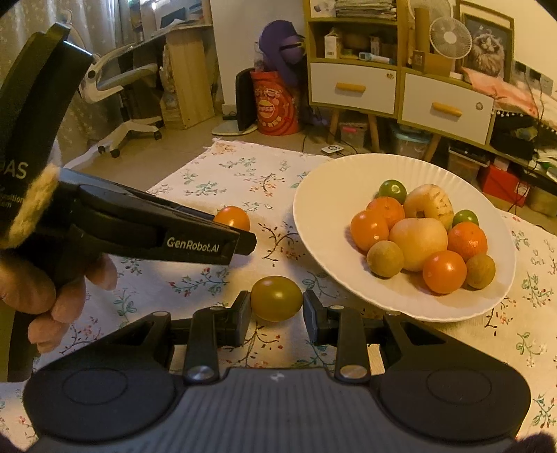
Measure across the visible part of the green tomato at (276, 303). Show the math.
Physical size ≈ 2.5 cm
Edges: (276, 275), (276, 321)
Apparent size = 321 − 275 = 46 px
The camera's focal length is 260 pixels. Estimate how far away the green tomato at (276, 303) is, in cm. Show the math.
Distance = focal length × physical size ÷ apparent size = 260 × 2.5 ÷ 46 = 14.1 cm
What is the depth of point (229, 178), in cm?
32.9
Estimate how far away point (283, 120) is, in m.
1.202
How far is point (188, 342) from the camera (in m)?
0.070
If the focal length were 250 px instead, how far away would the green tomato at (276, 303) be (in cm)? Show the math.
Distance = focal length × physical size ÷ apparent size = 250 × 2.5 ÷ 46 = 13.6 cm
